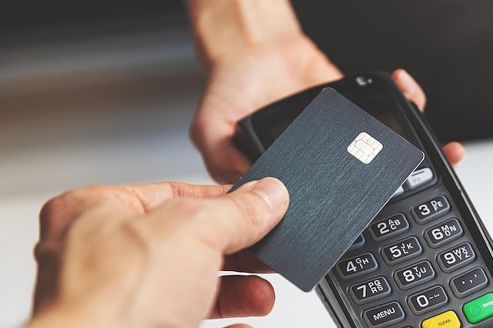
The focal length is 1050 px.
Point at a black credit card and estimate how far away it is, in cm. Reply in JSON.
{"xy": [328, 185], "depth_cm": 48.6}
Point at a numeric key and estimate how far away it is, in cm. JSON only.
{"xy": [414, 274], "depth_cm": 51.9}
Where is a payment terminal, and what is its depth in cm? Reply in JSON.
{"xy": [410, 259], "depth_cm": 52.3}
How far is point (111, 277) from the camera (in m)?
0.41
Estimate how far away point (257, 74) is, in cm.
67.2
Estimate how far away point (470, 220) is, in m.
0.53
